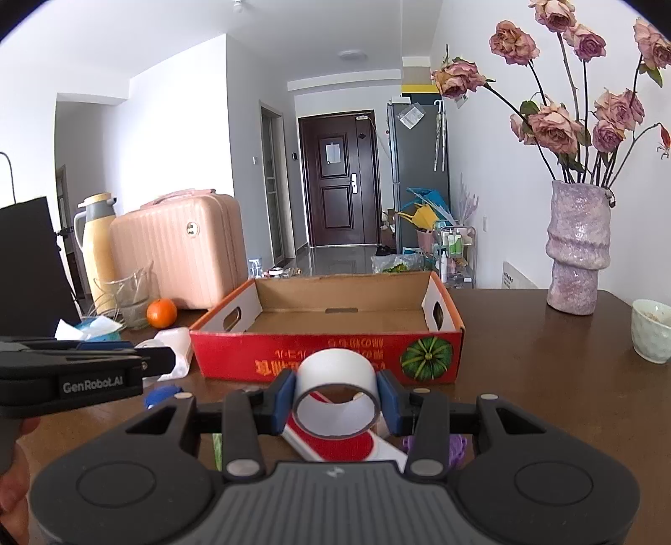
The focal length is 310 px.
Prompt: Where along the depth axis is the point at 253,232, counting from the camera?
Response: around 3.134 m

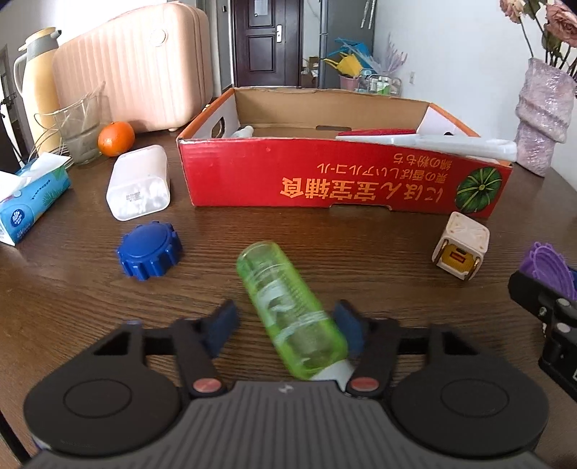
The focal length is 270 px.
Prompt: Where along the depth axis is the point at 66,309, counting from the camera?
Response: around 0.157 m

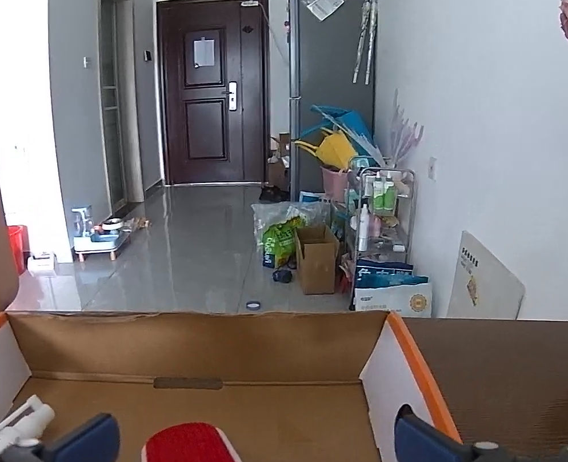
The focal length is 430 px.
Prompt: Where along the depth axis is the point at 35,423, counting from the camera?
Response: around 0.251 m

